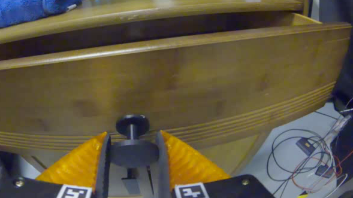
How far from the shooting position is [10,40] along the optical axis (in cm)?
16.0

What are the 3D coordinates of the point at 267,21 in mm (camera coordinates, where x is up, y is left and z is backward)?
(131, -156, -273)

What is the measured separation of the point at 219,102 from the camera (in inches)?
6.86

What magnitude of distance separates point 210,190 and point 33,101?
151 mm

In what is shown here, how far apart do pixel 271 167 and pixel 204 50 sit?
73.9 cm

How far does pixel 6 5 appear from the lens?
0.542 ft

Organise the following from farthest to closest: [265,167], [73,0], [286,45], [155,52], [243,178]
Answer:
[265,167] → [73,0] → [286,45] → [155,52] → [243,178]

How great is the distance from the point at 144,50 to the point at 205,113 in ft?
0.295

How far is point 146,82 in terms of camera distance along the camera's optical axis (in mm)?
142

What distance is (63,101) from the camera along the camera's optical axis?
0.456 ft

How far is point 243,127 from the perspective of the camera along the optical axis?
0.648ft

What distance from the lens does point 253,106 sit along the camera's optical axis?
0.633 ft

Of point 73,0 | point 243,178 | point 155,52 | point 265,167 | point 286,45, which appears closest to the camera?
point 243,178

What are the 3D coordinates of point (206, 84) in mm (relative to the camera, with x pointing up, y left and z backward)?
(13, -24, -157)

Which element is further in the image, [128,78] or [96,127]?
[96,127]

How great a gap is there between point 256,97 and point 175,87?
0.287 ft

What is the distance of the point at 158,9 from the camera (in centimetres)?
18.5

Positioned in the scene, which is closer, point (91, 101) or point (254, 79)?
point (91, 101)

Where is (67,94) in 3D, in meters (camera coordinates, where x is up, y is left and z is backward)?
(0.002, 0.083, -0.135)

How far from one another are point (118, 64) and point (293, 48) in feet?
0.506

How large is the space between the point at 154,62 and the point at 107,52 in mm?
33

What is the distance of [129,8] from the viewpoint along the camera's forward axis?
0.197m

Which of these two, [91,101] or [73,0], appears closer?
[91,101]
